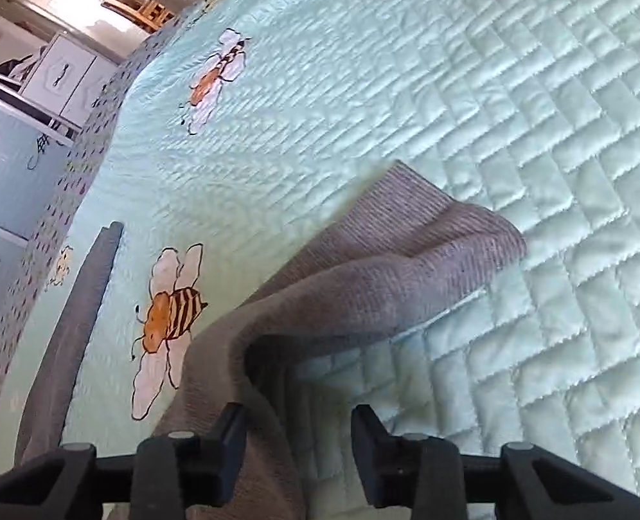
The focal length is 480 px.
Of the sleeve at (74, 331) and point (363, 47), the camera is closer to point (363, 47).
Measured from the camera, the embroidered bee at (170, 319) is 31.6 centimeters away.
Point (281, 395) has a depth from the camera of 19.1 centimeters.
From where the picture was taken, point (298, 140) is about 29.8 centimeters away.
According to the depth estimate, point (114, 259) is 48.4 centimeters from the camera.
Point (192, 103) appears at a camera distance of 52.4 centimeters.
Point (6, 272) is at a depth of 202.6 centimeters.
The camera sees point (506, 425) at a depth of 12.8 centimeters.
